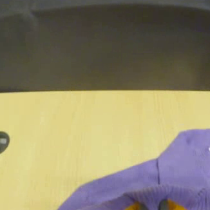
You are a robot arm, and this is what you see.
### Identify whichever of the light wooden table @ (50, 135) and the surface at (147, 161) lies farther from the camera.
The light wooden table @ (50, 135).

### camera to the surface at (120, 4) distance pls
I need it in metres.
~0.291 m.

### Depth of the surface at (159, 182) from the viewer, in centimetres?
~21.5 cm.

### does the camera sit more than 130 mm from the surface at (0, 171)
Yep.

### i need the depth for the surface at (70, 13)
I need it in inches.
~12.4 in.

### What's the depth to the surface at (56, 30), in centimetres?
~34.0 cm.

